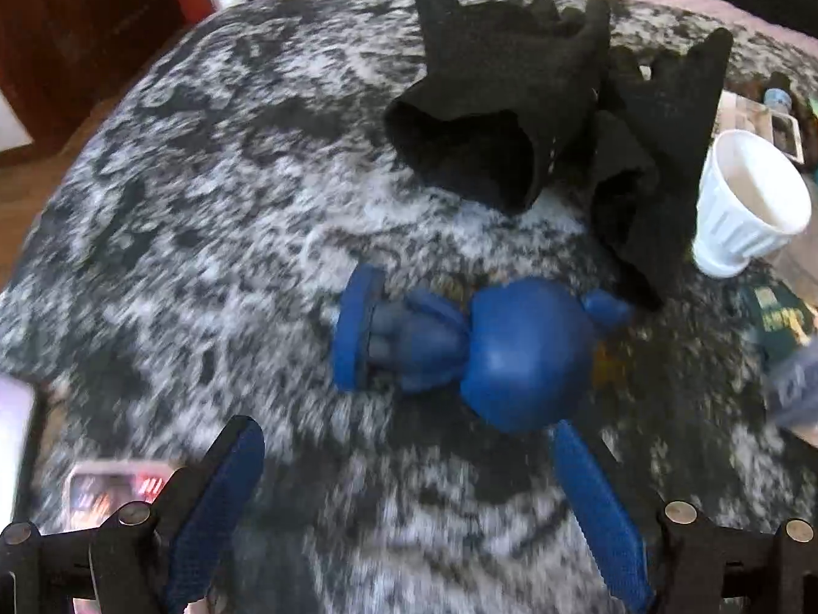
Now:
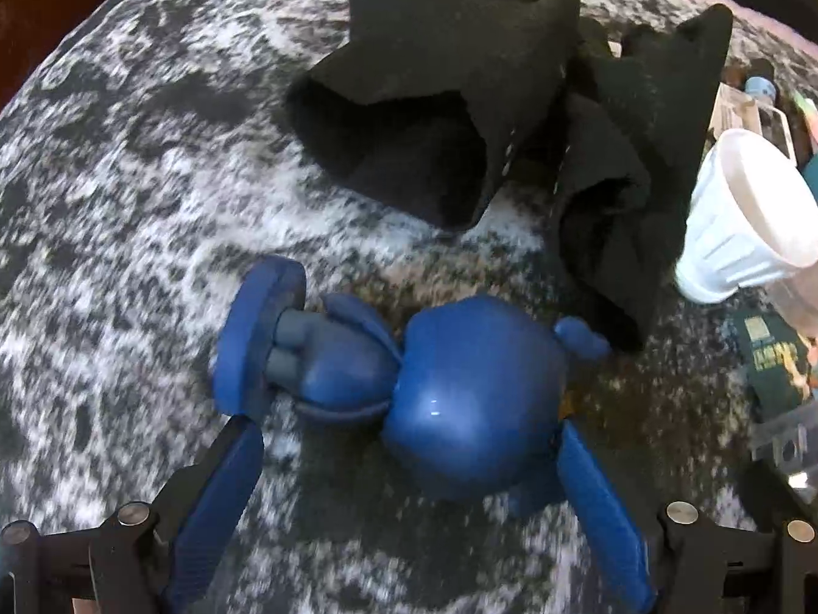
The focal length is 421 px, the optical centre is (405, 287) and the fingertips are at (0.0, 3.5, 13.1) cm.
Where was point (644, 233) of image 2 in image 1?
[659, 215]
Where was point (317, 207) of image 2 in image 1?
[407, 202]
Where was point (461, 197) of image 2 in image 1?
[519, 192]
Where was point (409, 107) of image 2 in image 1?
[475, 123]
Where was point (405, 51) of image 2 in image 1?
[470, 80]
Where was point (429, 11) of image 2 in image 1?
[490, 51]
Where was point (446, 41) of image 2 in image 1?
[504, 75]
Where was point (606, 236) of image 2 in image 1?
[631, 221]
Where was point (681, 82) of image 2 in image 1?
[689, 96]
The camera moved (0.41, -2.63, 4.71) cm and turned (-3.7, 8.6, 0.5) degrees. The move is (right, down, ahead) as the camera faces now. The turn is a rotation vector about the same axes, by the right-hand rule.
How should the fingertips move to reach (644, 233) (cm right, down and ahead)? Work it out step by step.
In image 1: (659, 215)
Lens distortion: too large to triangulate
Depth ~ 13.5 cm
Right of the camera ~ 8.7 cm
Down from the camera ~ -2.0 cm
From the fingertips = (right, down, depth) - fingertips = (8.7, -2.0, 13.5) - (0.0, 3.5, 13.1) = (8.7, -5.5, 0.4) cm
Would the fingertips close on that exact spot? no
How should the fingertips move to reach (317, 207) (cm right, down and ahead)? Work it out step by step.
In image 1: (407, 202)
Lens distortion: small
Without the rotation = (407, 202) rotated by (3.7, -8.6, -0.5) degrees = (342, 172)
Shift in y = 172 - 207 = -35 px
Pixels from centre = 172 - 287 = -115 px
Depth = (focal length * move down - pixels from centre * move ahead) / shift = (421 * (-2.63) - (-115) * 4.71) / (-35) = (-1107.23 - (-541.65)) / (-35) = -565.58 / (-35) = 16.2 cm
Right of the camera ~ -3.5 cm
Down from the camera ~ -3.2 cm
From the fingertips = (right, down, depth) - fingertips = (-3.5, -3.2, 16.2) - (0.0, 3.5, 13.1) = (-3.5, -6.7, 3.1) cm
Would the fingertips close on that exact spot? no
